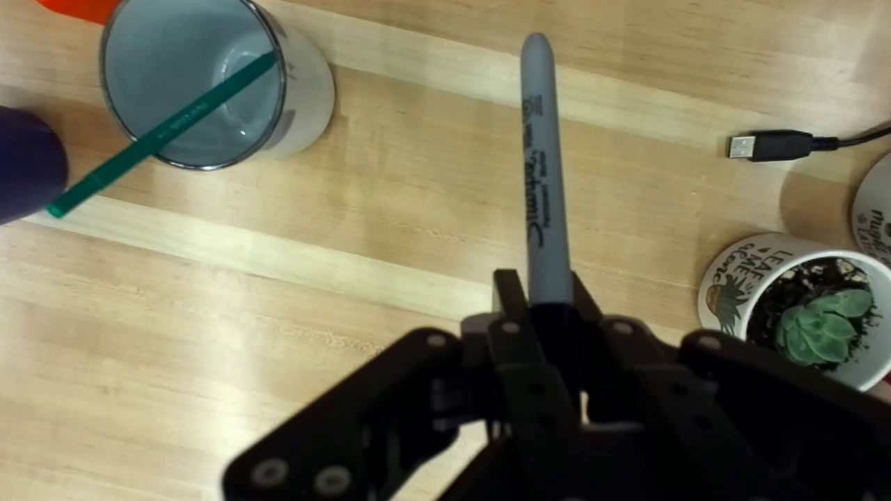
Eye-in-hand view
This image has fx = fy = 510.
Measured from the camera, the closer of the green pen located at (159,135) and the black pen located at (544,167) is the black pen.
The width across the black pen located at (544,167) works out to 1 centimeter.
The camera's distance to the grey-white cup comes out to 22 centimeters.
